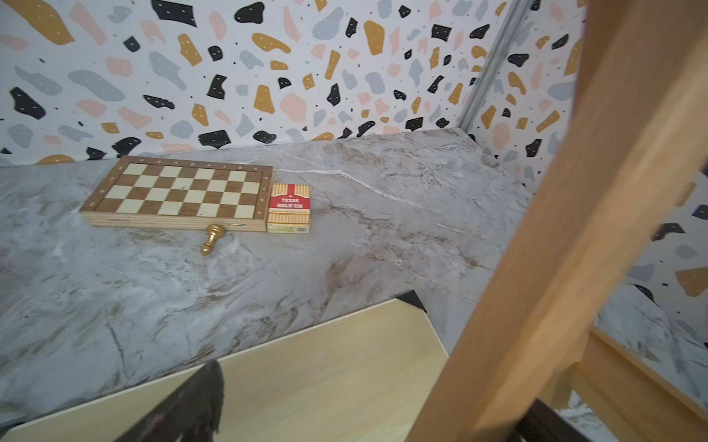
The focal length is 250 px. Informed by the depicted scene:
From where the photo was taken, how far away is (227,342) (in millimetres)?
285

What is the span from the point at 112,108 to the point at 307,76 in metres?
0.338

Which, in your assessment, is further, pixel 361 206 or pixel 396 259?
pixel 361 206

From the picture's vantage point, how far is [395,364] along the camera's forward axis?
298 mm

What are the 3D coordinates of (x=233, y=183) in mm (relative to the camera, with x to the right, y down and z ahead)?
(-186, -70, 397)

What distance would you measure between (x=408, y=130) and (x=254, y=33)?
0.429 meters

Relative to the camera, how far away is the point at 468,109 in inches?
28.24

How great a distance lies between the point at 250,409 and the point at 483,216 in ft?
1.599

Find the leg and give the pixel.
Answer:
(574, 249)

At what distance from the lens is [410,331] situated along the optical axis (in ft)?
1.066

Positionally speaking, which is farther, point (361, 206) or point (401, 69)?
point (401, 69)

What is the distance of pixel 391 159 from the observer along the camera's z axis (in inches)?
22.43

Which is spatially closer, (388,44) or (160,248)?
(160,248)

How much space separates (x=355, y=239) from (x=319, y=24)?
0.373 m

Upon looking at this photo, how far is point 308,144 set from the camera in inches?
21.71

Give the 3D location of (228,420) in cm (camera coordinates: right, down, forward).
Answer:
(-11.9, 17.5, 24.2)

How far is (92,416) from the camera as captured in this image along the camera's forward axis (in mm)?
227

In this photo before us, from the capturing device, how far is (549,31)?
1.719 ft
